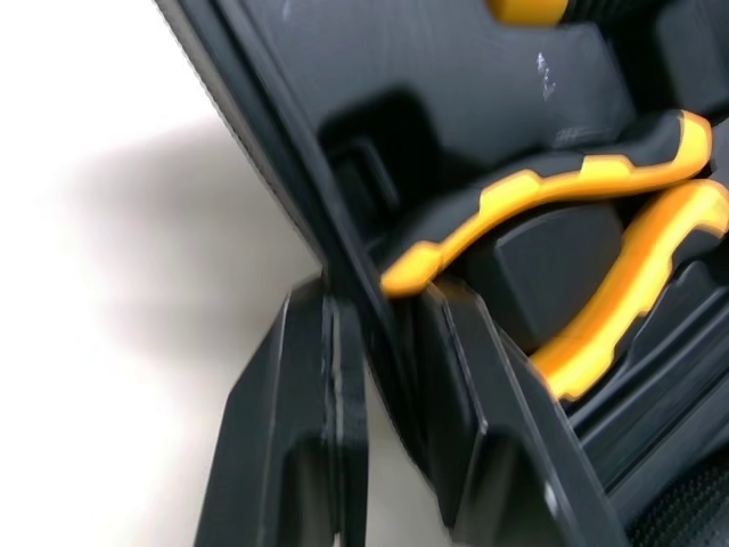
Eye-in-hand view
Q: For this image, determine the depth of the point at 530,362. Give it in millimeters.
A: 66mm
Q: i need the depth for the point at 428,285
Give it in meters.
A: 0.079m
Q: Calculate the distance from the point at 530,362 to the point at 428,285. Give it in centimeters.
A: 2.2cm
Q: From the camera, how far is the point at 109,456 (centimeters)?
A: 12.0cm
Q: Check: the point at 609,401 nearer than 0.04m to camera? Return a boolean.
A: False
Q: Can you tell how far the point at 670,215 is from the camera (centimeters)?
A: 10.8cm
